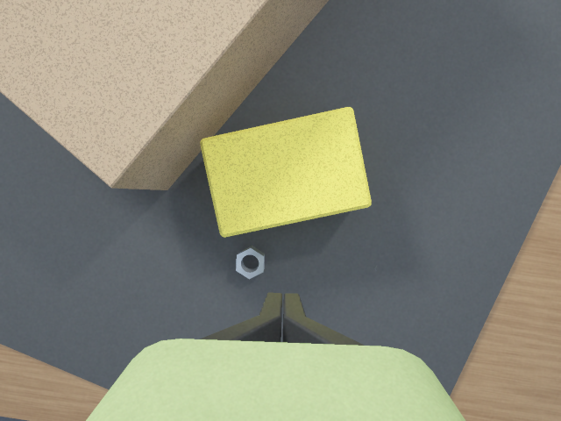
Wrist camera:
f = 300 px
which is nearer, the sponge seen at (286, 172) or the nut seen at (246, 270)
The sponge.
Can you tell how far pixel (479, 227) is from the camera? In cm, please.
21.6 centimeters.
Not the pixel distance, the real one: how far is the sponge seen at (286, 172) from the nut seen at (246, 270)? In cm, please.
7.9 centimeters.
